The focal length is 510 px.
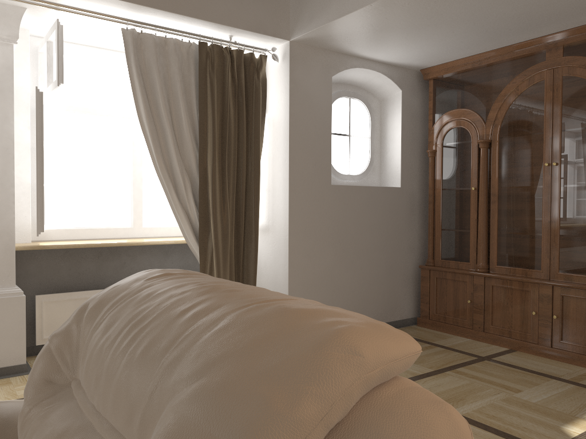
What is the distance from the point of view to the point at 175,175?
3468 millimetres

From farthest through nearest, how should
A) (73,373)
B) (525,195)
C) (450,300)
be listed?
(450,300)
(525,195)
(73,373)

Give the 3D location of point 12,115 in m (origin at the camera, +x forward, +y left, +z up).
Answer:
(3.19, 1.77, 0.66)

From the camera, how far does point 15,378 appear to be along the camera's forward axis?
3.12 meters

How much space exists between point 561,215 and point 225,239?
237 cm

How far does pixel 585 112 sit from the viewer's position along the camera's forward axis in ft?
11.3

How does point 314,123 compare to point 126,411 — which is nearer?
point 126,411

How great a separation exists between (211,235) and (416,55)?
2213 mm

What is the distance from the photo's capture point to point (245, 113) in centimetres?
369

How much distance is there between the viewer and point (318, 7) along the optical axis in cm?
349

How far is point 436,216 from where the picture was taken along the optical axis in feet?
14.6

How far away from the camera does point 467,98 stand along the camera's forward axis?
4196 millimetres

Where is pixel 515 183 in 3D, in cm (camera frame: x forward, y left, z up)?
(386, -169, 28)

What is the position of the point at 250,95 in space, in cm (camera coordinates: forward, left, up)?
(371, 31, 91)

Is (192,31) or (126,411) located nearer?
(126,411)

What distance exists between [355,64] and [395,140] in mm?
797

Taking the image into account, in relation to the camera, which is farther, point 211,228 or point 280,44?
point 280,44

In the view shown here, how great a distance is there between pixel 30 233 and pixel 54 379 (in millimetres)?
2755

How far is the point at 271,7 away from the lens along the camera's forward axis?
144 inches

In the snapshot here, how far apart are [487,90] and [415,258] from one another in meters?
1.57

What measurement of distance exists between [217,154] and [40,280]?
1.57 metres

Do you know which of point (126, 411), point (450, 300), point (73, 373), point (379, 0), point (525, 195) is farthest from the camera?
point (450, 300)

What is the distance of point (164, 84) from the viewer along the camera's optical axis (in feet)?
11.1
